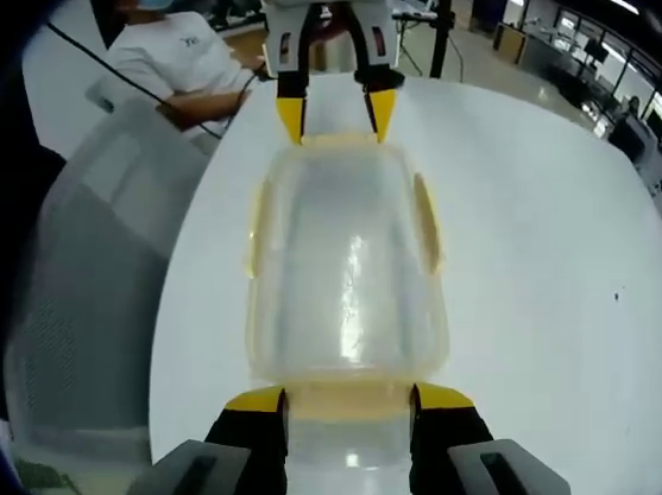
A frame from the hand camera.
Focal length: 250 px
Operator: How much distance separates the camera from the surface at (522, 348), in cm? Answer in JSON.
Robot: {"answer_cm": 17.3}
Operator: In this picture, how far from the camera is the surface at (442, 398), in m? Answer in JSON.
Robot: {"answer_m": 0.081}
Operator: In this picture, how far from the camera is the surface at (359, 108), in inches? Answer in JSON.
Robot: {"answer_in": 14.3}
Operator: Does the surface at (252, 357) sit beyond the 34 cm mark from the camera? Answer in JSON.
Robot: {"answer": false}
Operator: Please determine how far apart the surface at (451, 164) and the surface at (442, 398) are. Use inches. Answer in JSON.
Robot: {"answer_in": 11.4}
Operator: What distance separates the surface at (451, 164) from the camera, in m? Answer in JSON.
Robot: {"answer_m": 0.288}
